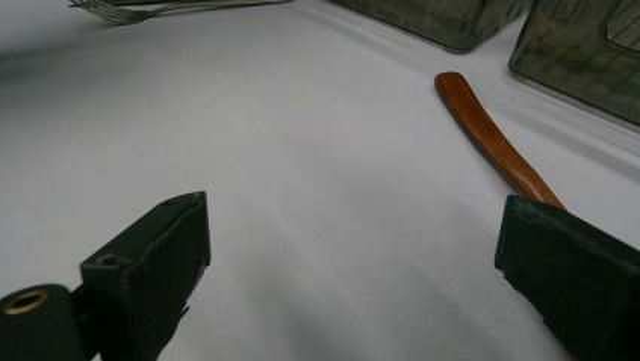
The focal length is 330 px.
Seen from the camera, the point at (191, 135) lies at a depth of 18.4 centimetres.
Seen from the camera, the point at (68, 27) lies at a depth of 29.0 centimetres.
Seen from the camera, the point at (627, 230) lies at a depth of 12.4 centimetres.
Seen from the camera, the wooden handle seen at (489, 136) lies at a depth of 15.4 centimetres.
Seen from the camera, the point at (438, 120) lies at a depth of 17.2 centimetres.
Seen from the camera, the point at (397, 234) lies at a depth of 13.3 centimetres.
